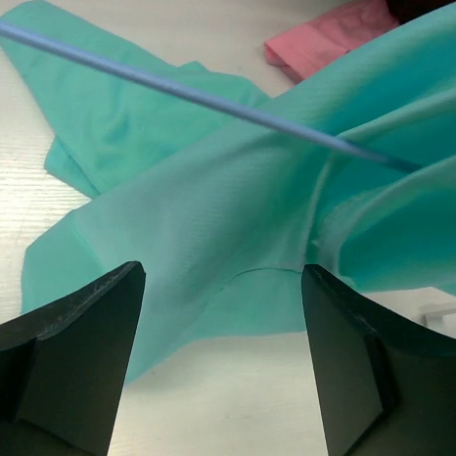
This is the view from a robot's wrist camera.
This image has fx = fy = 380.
**sideways move needed to align with the small pink cloth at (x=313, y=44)? Tell me briefly.**
Something like 8.3 centimetres right.

**Please estimate how far the small pink cloth lies ahead of the gripper tips along its pointing axis. Tell me briefly.**
Roughly 30.6 centimetres.

